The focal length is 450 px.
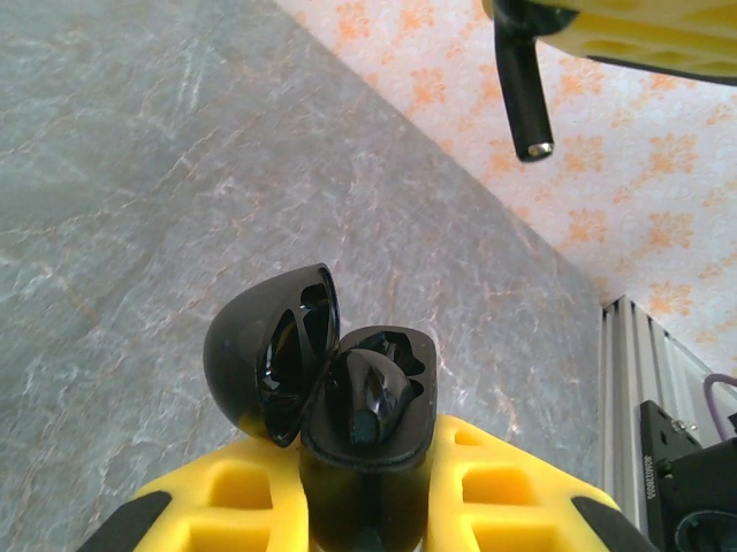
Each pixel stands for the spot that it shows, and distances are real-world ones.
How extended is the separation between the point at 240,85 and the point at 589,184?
440 mm

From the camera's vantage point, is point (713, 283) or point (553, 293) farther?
point (713, 283)

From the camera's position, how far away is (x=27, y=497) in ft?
0.490

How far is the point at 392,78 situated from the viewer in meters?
0.635

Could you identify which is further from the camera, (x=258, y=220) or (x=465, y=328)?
(x=465, y=328)

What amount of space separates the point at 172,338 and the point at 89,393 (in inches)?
1.69

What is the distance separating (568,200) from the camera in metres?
0.597

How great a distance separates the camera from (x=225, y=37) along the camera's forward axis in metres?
0.448

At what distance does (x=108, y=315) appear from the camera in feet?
0.670

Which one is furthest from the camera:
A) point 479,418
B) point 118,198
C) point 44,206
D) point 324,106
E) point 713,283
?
point 713,283

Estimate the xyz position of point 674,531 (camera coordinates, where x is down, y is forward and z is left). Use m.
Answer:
(0.181, 0.319, -0.221)

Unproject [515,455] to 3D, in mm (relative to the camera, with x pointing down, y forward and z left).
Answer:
(29, 72, -24)

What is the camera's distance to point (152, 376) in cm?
19.7

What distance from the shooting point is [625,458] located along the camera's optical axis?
372mm

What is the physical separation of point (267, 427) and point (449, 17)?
629 mm

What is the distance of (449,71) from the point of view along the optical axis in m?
0.598

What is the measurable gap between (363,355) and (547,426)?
30.5 cm
